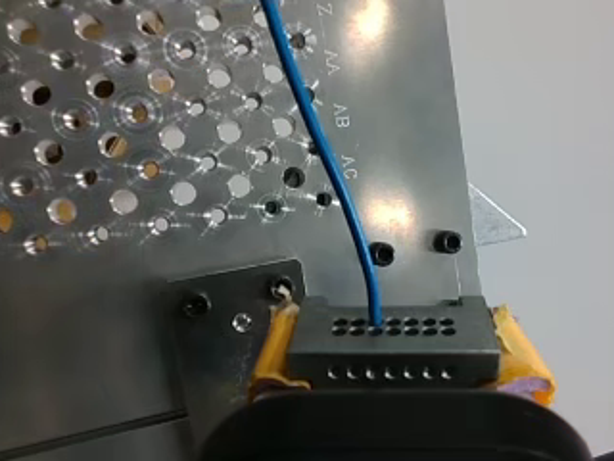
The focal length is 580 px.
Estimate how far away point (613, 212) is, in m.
0.31
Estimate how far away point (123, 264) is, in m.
0.21
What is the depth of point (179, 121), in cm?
20.8
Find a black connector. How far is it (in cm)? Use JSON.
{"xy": [394, 337], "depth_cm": 11.1}
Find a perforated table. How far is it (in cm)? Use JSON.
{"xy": [91, 123], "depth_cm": 20.0}
